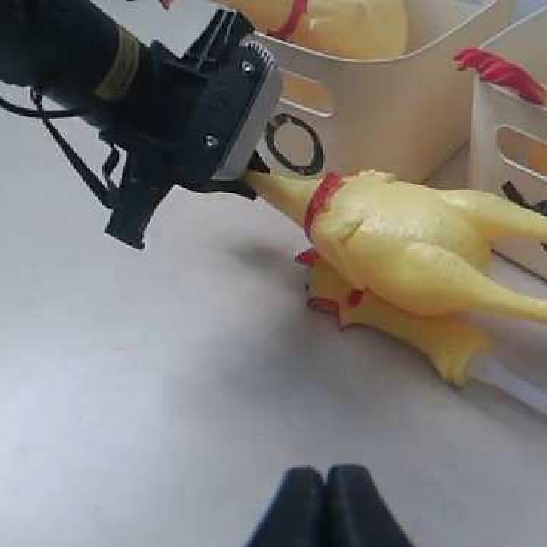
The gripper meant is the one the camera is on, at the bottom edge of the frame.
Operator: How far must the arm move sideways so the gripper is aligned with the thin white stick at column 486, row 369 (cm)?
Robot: 11.5 cm right, roughly.
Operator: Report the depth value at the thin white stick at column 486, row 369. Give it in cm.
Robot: Roughly 49.8 cm.
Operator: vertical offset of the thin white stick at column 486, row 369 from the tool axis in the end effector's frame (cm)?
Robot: You'd move 13.1 cm down.
